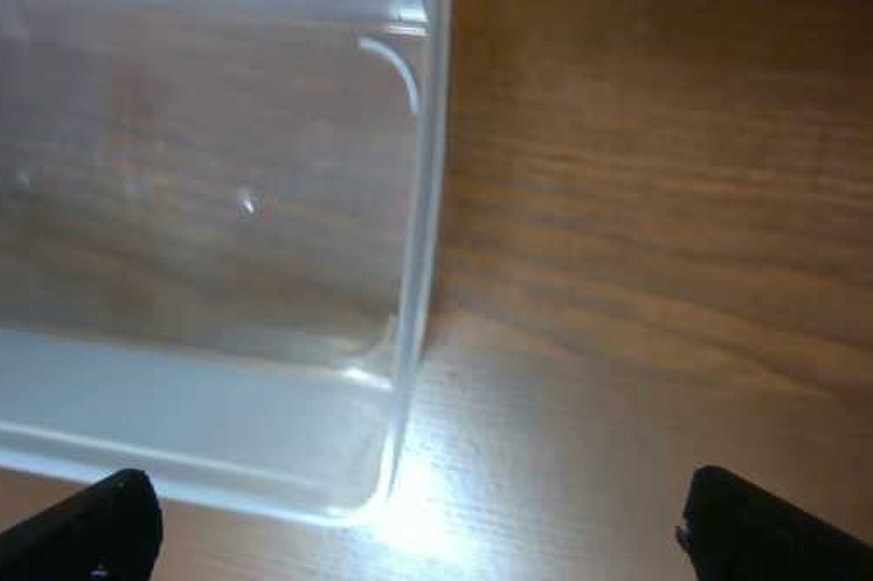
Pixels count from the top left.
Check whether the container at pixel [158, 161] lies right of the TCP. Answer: No
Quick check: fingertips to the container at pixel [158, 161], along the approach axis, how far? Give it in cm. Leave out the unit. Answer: 20.2
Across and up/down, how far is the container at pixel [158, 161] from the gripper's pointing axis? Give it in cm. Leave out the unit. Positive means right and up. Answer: -12.3, 2.4
